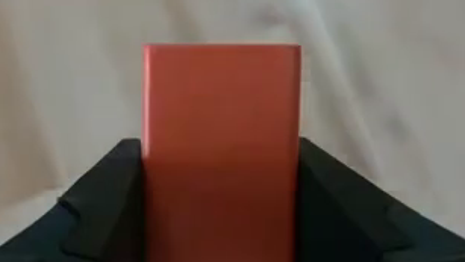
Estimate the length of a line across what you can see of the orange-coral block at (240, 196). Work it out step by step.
True size: about 2.7 cm
Edge pixels: (146, 196), (294, 196)
Apparent size = 294 - 146 = 148 px
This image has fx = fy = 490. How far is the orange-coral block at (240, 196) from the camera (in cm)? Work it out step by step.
Depth = focal length * true size / apparent size = 490 * 2.7 / 148 = 8.9 cm
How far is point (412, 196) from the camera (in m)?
0.19
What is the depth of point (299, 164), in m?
0.09
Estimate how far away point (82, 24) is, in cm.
22.7
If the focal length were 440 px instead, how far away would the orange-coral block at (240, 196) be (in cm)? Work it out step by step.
Depth = focal length * true size / apparent size = 440 * 2.7 / 148 = 8.0 cm
